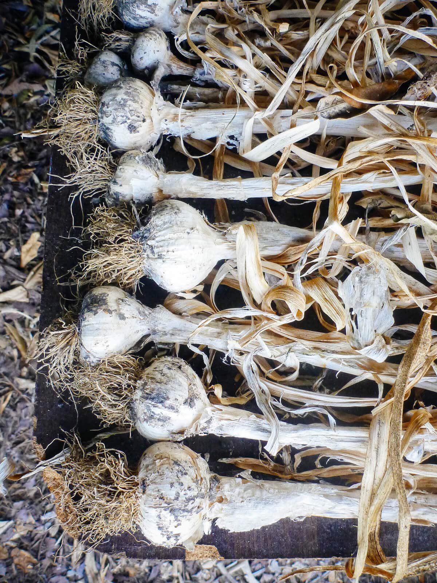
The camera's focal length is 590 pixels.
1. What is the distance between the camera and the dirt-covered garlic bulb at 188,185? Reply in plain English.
Close to 33.0 cm.
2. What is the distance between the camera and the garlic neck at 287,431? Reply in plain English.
Close to 33.8 cm.
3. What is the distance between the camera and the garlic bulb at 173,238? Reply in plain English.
Close to 30.8 cm.
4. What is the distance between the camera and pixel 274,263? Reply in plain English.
Close to 32.4 cm.
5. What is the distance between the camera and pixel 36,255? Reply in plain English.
Close to 47.0 cm.
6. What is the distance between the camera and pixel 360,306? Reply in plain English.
Close to 30.3 cm.
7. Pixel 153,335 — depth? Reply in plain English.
33.9 cm, roughly.
